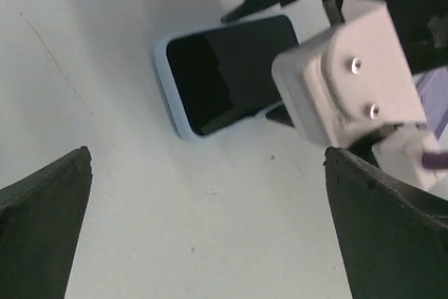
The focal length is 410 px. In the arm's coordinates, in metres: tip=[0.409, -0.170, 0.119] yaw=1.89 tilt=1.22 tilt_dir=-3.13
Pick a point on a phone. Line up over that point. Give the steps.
Phone: pixel (213, 71)
Where the gripper would land: (83, 171)
Offset right in the image: about 0.093 m
Offset up in the image: about 0.077 m
Image right, in the arm's axes = (cos(yaw), sin(yaw)) = (cos(1.89), sin(1.89)) = (-0.314, 0.949)
Image up, in the arm's axes = (-sin(yaw), cos(yaw)) = (-0.949, -0.314)
Move = offset right * image right + offset up * image up = 0.093 * (-0.314, 0.949) + 0.077 * (-0.949, -0.314) = (-0.102, 0.064) m
Goal = tip + move = (0.409, -0.170) + (-0.102, 0.064) = (0.307, -0.106) m
Distance to move = sqrt((-0.102)^2 + 0.064^2) = 0.120 m
Lined up to begin with (within 0.02 m)? 0.120 >= 0.02, so no
